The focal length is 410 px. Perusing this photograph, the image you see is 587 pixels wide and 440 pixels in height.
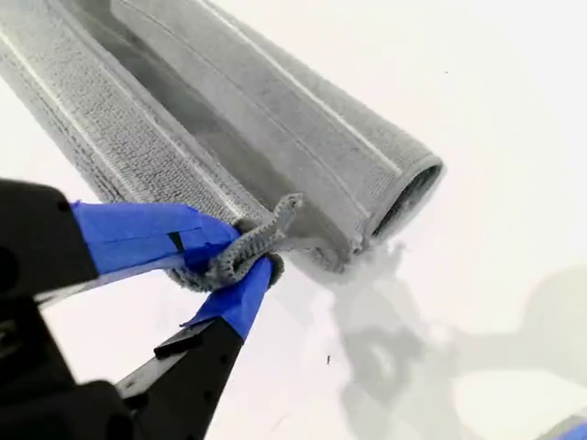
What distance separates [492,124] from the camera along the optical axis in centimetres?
17.9

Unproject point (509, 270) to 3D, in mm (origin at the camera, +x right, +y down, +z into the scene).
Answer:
(89, 22, 175)

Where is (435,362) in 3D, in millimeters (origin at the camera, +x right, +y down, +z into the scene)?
(62, 64, 187)

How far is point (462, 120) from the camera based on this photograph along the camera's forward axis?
0.603 feet

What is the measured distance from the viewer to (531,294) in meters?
0.170

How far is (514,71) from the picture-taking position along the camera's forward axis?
0.175 meters

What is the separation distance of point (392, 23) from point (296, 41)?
49 mm

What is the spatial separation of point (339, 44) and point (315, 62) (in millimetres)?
15

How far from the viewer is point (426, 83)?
0.190 meters

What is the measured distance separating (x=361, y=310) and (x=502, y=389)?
6.7cm

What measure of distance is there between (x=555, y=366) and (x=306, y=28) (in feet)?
0.625

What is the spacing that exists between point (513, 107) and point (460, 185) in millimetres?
38

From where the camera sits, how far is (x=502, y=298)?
0.579ft

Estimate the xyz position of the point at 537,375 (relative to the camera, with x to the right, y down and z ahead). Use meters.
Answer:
(0.098, 0.063, 0.169)

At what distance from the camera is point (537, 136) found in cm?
17.1

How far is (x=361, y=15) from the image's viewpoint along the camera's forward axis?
201 millimetres

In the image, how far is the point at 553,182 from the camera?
16.8 centimetres

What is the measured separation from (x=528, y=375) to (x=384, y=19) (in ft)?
0.555
